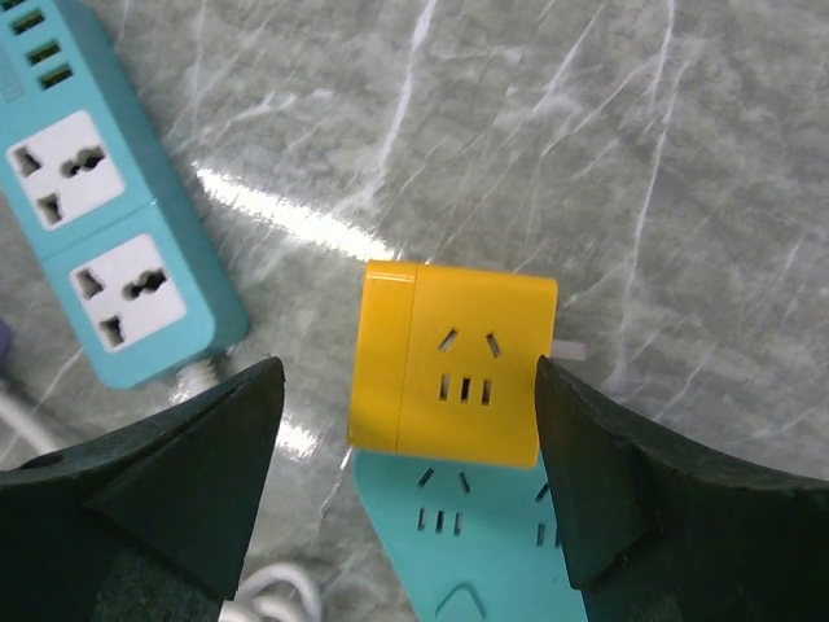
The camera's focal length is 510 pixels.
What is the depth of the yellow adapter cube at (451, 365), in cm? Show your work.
Physical span ≈ 5.8 cm
Opposite edges: (441, 457), (462, 268)
Span in the image = √((462 − 441)² + (457 − 268)²) = 190 px
Distance from the camera = focal length × physical span ÷ span in the image = 510 × 5.8 ÷ 190 = 15.6 cm
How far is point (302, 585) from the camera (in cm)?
19.3
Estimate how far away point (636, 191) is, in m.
0.210
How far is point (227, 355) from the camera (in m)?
0.213
